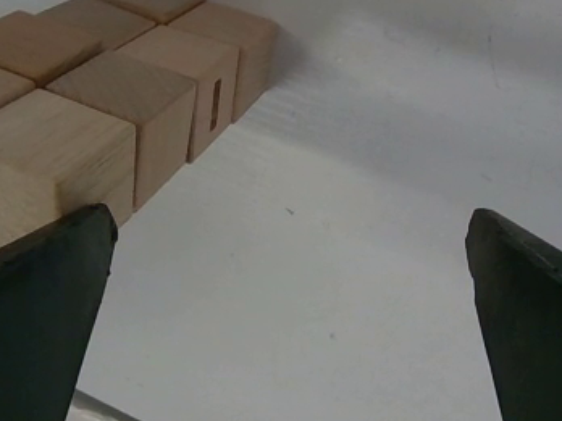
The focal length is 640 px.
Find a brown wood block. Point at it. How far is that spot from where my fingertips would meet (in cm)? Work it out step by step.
Where the fingertips would meet: pixel (287, 221), depth ≈ 14.9 cm
Brown wood block: pixel (244, 31), depth ≈ 21.8 cm
Forward = object depth − fingertip depth = 21.8 − 14.9 = 6.9 cm
Right of the fingertips ≈ -1.7 cm
Down from the fingertips ≈ -5.6 cm
Straight-line distance = √(forward² + right² + down²) = √(6.9² + (-1.7)² + (-5.6)²) = 9.0 cm
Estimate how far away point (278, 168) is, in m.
0.262
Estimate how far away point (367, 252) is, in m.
0.267
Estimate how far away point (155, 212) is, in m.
0.296
